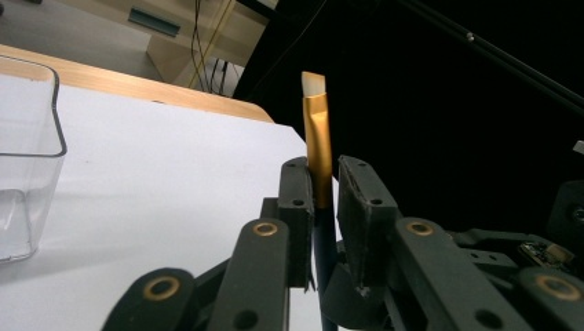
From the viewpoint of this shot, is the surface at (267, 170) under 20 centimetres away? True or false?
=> False.
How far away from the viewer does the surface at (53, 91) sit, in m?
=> Depth: 0.166 metres.
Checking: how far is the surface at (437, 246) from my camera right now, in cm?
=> It's roughly 6.2 centimetres from the lens.
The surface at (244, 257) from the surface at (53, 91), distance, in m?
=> roughly 0.174 metres
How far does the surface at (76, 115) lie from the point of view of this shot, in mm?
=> 297 millimetres.
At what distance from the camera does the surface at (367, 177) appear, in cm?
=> I'd estimate 8.9 centimetres.
